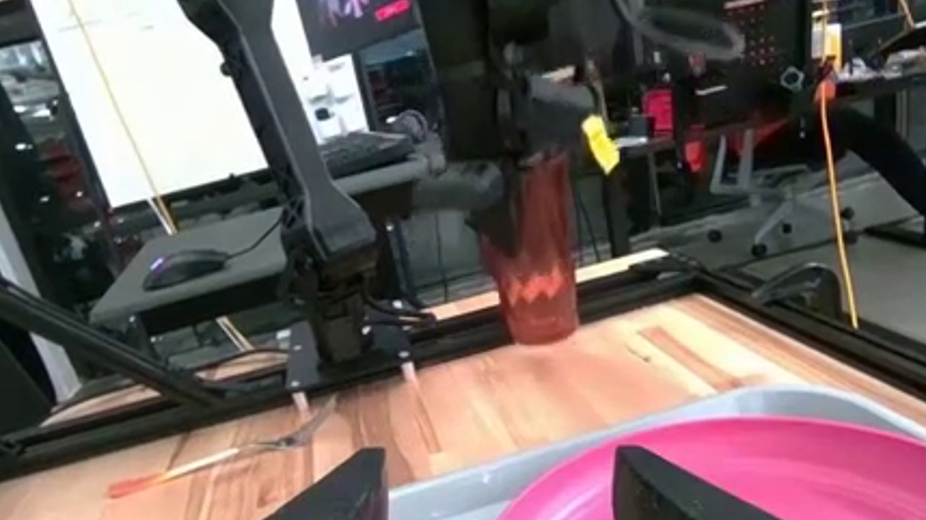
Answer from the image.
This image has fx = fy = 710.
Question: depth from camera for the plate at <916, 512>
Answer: 34.6cm

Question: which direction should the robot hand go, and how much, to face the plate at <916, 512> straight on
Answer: 22.5cm to the right; 13.9cm down

